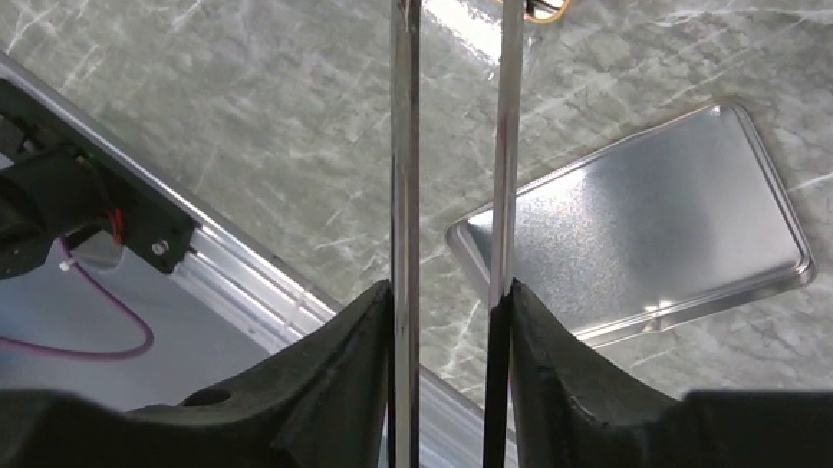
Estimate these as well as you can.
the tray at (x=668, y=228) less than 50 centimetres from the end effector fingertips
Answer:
yes
